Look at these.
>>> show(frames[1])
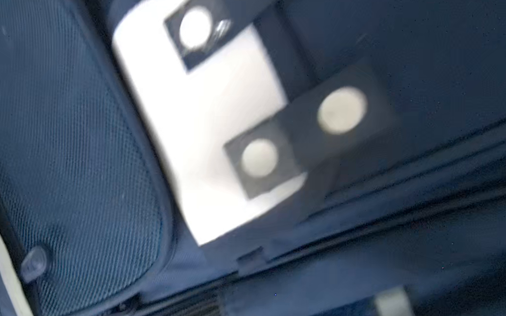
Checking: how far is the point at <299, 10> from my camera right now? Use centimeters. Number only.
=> 14.0
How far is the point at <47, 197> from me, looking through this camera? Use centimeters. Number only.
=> 15.0
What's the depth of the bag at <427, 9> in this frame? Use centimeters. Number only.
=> 13.7
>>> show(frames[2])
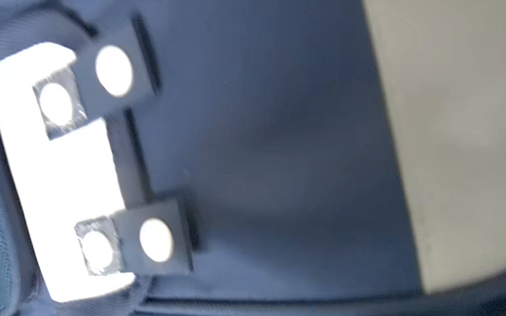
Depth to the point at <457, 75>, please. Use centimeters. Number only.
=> 10.7
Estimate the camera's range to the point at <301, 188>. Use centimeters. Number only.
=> 11.6
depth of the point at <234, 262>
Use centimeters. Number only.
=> 12.1
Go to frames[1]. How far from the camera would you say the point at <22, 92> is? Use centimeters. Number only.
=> 15.5
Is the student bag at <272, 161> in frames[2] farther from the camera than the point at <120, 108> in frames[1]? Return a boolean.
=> False
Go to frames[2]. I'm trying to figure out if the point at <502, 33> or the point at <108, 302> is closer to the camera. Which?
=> point at <502, 33>
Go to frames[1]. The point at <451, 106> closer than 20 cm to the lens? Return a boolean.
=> True
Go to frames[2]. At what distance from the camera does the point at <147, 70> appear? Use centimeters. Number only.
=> 11.2
